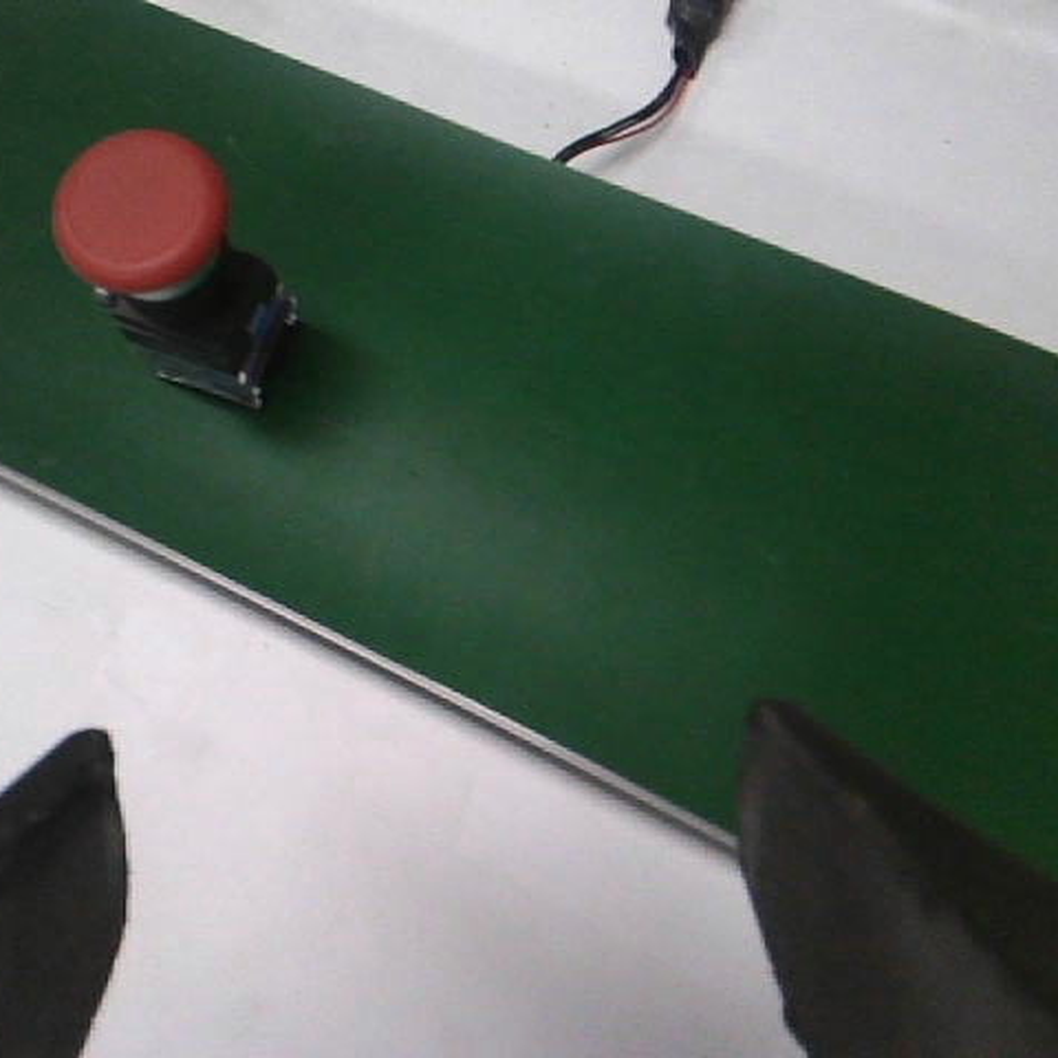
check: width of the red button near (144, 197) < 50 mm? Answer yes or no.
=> Yes
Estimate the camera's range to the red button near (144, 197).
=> It's 8.4 in away.
